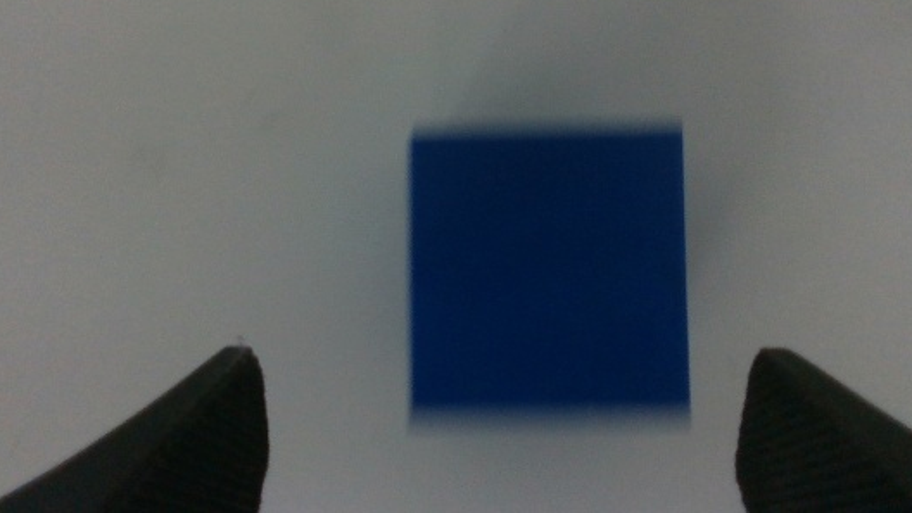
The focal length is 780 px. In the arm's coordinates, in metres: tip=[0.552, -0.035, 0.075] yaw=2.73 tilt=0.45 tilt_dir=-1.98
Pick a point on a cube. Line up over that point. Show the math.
Cube: pixel (550, 272)
Where the gripper would land: (492, 399)
Offset right in the image ≈ 0.010 m
Offset up in the image ≈ 0.023 m
Image right, in the arm's axes = (cos(yaw), sin(yaw)) = (cos(2.73), sin(2.73)) = (-0.916, 0.400)
Image up, in the arm's axes = (-sin(yaw), cos(yaw)) = (-0.400, -0.916)
Move = offset right × image right + offset up × image up = 0.010 × (-0.916, 0.400) + 0.023 × (-0.400, -0.916) = (-0.018, -0.017) m
Target = tip + move = (0.552, -0.035) + (-0.018, -0.017) = (0.534, -0.052) m
Distance to move = √((-0.018)² + (-0.017)²) = 0.025 m
Lined up before moving (within 0.02 m)? 0.025 ≥ 0.02, so no
